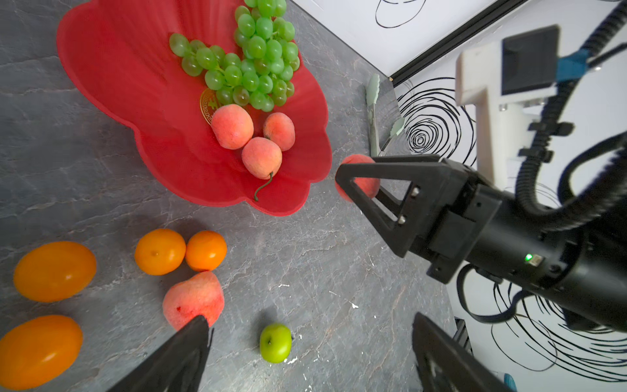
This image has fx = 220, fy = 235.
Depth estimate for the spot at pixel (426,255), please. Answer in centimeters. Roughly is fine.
It's 16 cm away.
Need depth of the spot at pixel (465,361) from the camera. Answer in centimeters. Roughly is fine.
Depth: 7 cm.
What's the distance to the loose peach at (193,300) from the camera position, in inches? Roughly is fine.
Roughly 6 in.
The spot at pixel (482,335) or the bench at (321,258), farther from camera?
The spot at pixel (482,335) is further away.
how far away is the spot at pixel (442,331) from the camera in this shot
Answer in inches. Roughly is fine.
Roughly 3 in.
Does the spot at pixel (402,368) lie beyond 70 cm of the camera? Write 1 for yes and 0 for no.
0
